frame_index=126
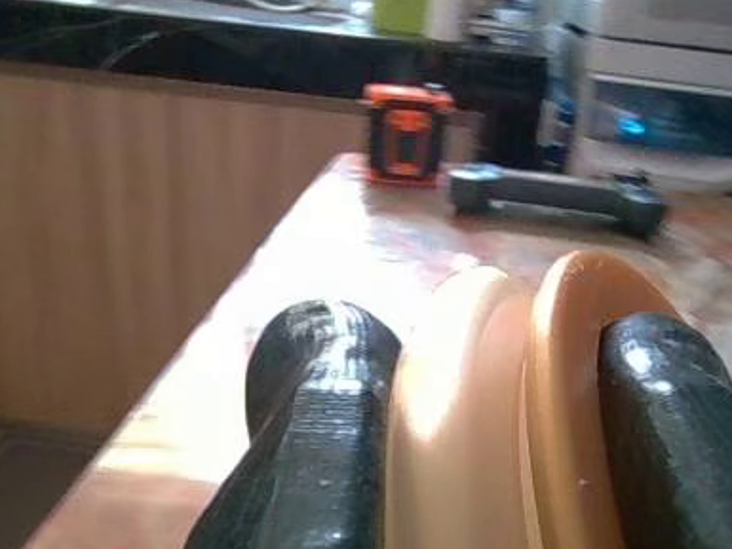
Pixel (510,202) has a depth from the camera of 725 millimeters.
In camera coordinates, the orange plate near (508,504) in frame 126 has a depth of 72 millimeters.
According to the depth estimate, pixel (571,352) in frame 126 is 84 millimeters from the camera.
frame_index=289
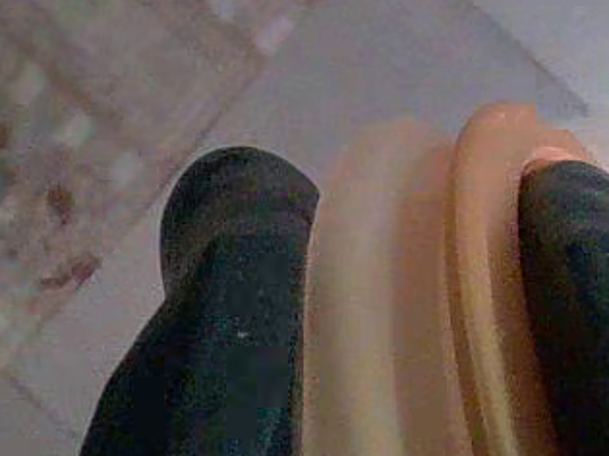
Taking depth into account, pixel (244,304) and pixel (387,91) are 596 millimeters apart.
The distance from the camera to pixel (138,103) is 647 millimeters.
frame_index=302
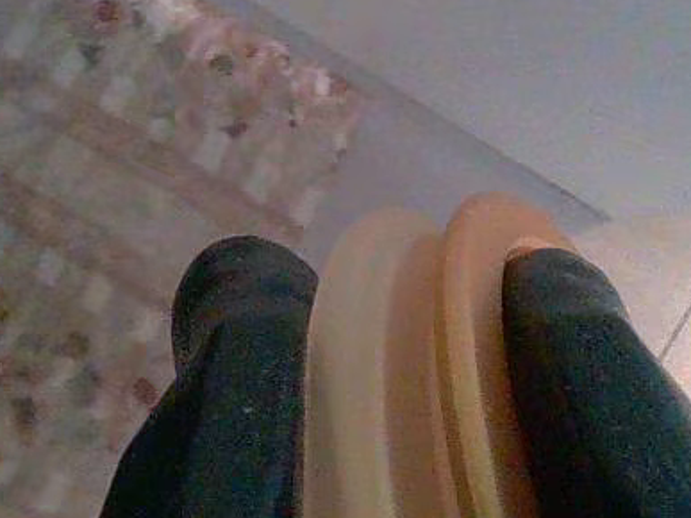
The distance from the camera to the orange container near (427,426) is 68 millimeters.
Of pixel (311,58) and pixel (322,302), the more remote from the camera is pixel (311,58).
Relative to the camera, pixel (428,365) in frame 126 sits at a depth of 87 millimeters.
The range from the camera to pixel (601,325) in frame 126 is 95 millimeters.
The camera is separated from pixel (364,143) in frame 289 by 97 millimeters.
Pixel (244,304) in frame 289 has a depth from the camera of 65 millimeters.
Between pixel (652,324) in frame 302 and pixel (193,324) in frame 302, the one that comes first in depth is pixel (193,324) in frame 302.
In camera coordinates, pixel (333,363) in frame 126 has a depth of 89 millimeters.
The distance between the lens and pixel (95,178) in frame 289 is 654 millimeters.
